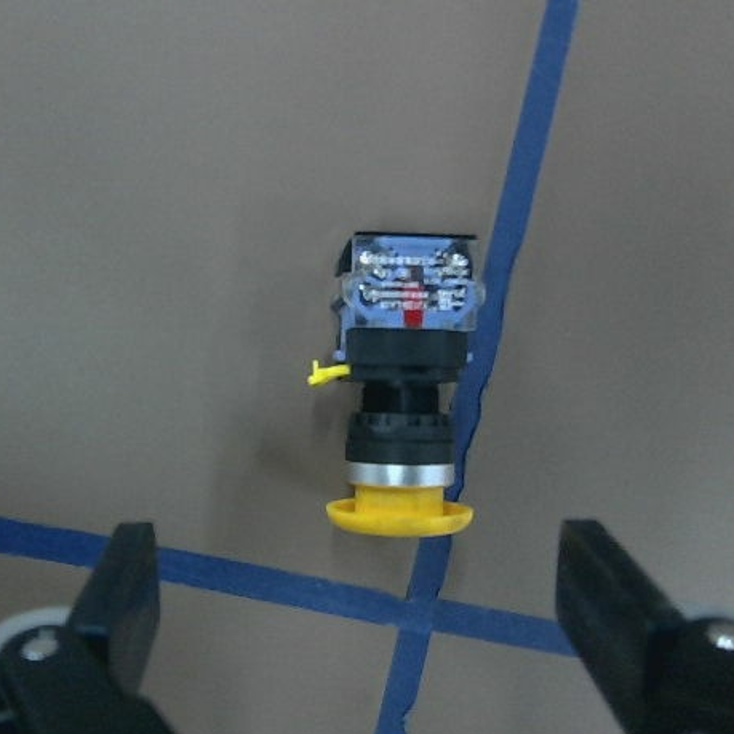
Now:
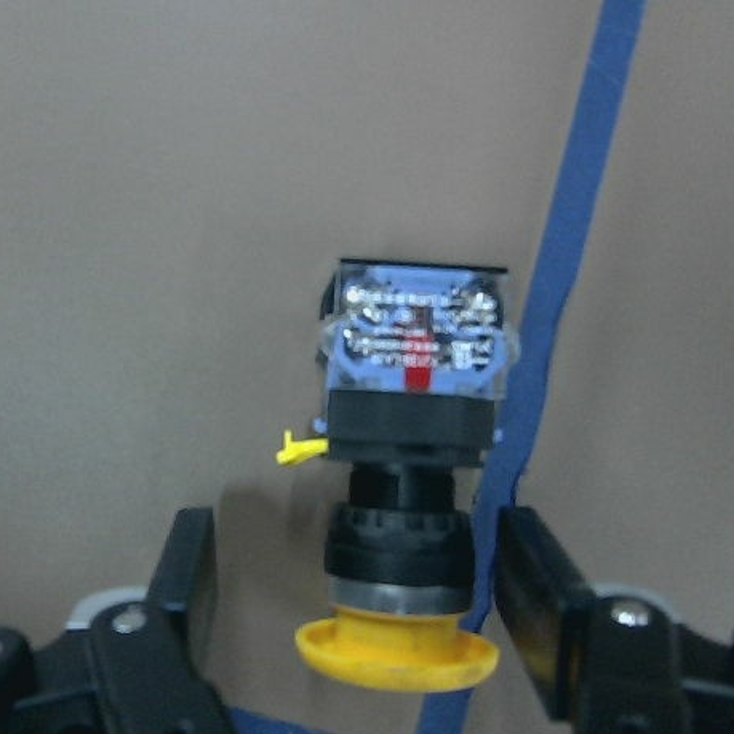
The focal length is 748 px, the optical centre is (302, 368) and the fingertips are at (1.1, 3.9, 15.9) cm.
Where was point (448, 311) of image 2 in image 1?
[434, 268]
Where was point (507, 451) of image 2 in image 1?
[474, 369]
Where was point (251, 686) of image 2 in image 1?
[289, 551]
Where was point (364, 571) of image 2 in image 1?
[377, 457]
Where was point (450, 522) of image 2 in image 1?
[438, 419]
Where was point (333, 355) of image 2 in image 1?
[352, 303]
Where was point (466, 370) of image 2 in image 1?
[447, 310]
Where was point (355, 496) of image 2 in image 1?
[366, 405]
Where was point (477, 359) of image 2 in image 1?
[455, 302]
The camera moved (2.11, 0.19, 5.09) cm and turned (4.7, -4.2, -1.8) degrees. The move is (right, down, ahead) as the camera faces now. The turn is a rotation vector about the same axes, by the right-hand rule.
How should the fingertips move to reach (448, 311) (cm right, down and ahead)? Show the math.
In image 1: (434, 268)
Lens distortion: small
Without the rotation = (434, 268) rotated by (-4.7, 4.2, 1.8) degrees = (492, 334)
Parallax in x = 492 - 448 = 44 px
Pixels from centre = 492 - 302 = 190 px
Depth = (focal length * move right - pixels from centre * move ahead) / parallax = (748 * 2.11 - 190 * 5.09) / 44 = (1578.28 - 967.1) / 44 = 611.18 / 44 = 13.9 cm
Right of the camera = (x - centre x) * depth / focal length = (448 - 302) * 13.9 / 748 = 2.7 cm
Down from the camera = (y - centre y) * depth / focal length = (311 - 368) * 13.9 / 748 = -1.1 cm
From the fingertips = (right, down, depth) - fingertips = (2.7, -1.1, 13.9) - (1.1, 3.9, 15.9) = (1.6, -5.0, -2.0) cm
If I closed now, would that point be between the fingertips? no
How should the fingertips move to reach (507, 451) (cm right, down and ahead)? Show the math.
In image 1: (474, 369)
Lens distortion: small, but the shift is too small to rely on once the turn is undone
Depth ~ 16.9 cm
Right of the camera = (x - centre x) * depth / focal length = (507 - 302) * 16.9 / 748 = 4.6 cm
Down from the camera = (y - centre y) * depth / focal length = (451 - 368) * 16.9 / 748 = 1.9 cm
From the fingertips = (right, down, depth) - fingertips = (4.6, 1.9, 16.9) - (1.1, 3.9, 15.9) = (3.5, -2.0, 1.0) cm
If I closed now, would that point be between the fingertips? maybe
